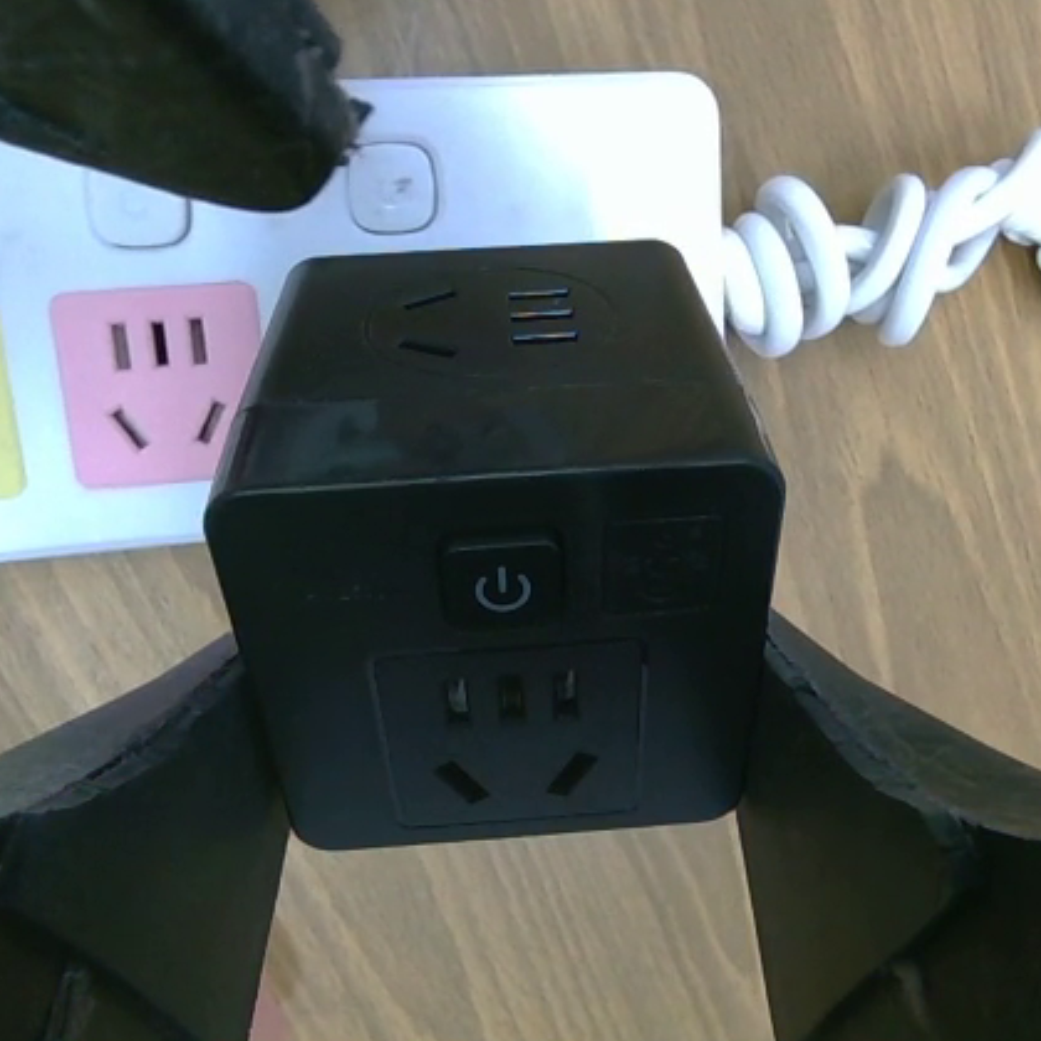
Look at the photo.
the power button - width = 1.3 cm
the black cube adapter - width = 5.8 cm
